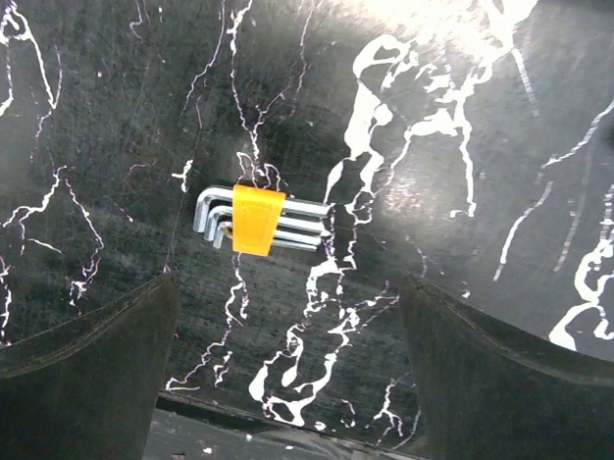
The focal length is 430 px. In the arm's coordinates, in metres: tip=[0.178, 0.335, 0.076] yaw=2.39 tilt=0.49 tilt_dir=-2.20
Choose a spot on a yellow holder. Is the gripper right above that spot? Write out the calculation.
Yellow holder: pixel (256, 202)
Where the gripper would land: (281, 223)
Error right in the image ≈ -0.011 m
Error up in the image ≈ 0.012 m
Image right, in the arm's axes = (cos(yaw), sin(yaw)) = (cos(2.39), sin(2.39)) = (-0.731, 0.683)
Image up, in the arm's axes = (-sin(yaw), cos(yaw)) = (-0.683, -0.731)
Move = error right × image right + error up × image up = -0.011 × (-0.731, 0.683) + 0.012 × (-0.683, -0.731) = (0.000, -0.016) m
New position = tip + move = (0.178, 0.335) + (0.000, -0.016) = (0.178, 0.319) m
Length of the move = √(0.000² + (-0.016)²) = 0.016 m
Lined up (within 0.02 m)? 0.016 < 0.02, so yes
